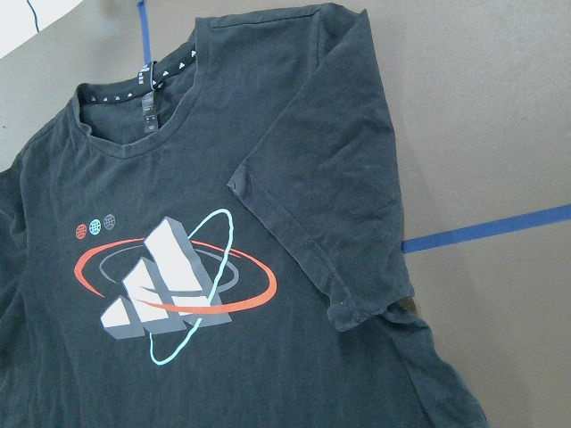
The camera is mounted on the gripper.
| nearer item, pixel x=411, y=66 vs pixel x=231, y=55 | pixel x=411, y=66 |
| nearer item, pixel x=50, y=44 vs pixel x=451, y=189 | pixel x=451, y=189 |
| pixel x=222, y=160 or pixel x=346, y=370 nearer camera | pixel x=346, y=370 |
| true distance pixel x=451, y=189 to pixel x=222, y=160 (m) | 0.21 |
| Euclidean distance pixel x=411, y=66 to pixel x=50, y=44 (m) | 0.48 |
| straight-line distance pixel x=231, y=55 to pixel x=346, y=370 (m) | 0.31 |
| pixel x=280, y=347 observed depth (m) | 0.34 |
